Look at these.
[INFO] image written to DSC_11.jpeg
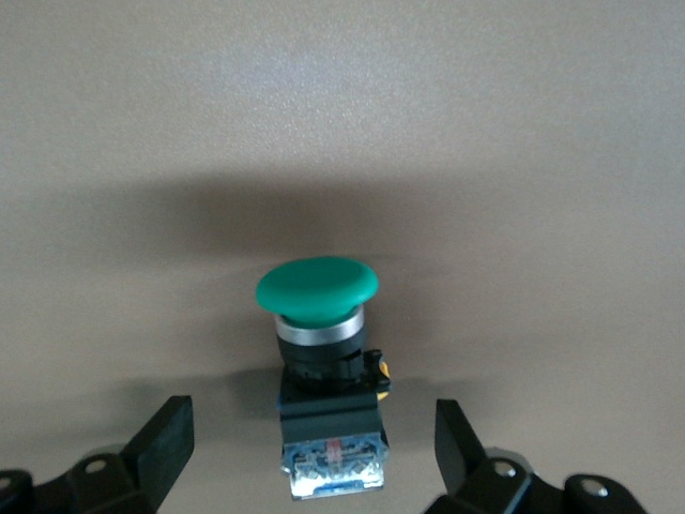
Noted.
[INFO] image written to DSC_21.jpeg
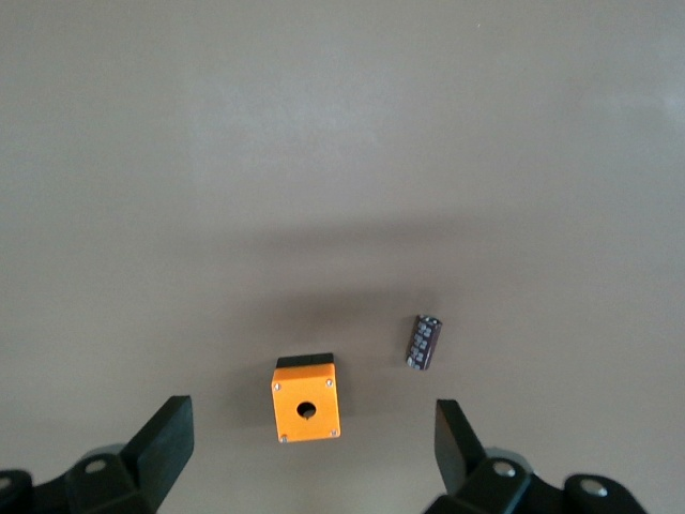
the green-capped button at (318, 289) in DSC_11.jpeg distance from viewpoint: 13.0 centimeters.
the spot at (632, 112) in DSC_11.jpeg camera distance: 14.2 centimeters.
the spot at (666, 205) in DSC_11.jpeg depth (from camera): 15.1 centimeters.
